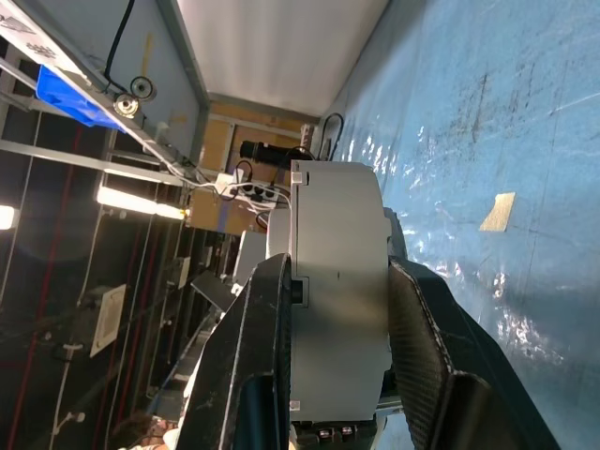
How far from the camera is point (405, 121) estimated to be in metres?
0.426

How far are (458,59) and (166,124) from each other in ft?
1.965

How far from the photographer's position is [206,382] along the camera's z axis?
6.1 centimetres

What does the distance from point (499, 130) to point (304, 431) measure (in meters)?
0.216

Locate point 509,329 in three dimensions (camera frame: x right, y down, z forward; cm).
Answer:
(11.1, 5.3, 19.2)

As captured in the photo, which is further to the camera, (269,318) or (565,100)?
(565,100)

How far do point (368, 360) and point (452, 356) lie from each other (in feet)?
0.120

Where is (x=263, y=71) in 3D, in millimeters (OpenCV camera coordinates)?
(-80, -398, 943)

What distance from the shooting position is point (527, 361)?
175 mm

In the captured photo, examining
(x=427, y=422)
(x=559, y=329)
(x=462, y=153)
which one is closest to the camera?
(x=427, y=422)

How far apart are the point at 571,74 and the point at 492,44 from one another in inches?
3.80

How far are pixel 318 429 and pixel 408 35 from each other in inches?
19.74

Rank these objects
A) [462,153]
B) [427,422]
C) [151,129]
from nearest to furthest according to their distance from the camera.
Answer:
[427,422], [462,153], [151,129]

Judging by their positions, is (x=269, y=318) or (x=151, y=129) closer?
(x=269, y=318)

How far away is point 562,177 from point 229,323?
7.29 inches

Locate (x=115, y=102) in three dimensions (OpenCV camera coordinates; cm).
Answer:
(-24.4, -17.1, 50.2)

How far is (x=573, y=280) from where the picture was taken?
0.162 m

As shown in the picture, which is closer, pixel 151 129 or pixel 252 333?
pixel 252 333

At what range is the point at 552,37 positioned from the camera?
0.676 ft

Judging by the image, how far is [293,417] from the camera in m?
0.102

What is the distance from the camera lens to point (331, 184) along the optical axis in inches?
4.27

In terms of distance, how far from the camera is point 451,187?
0.934ft

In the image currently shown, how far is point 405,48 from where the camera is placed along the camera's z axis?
48.7 cm
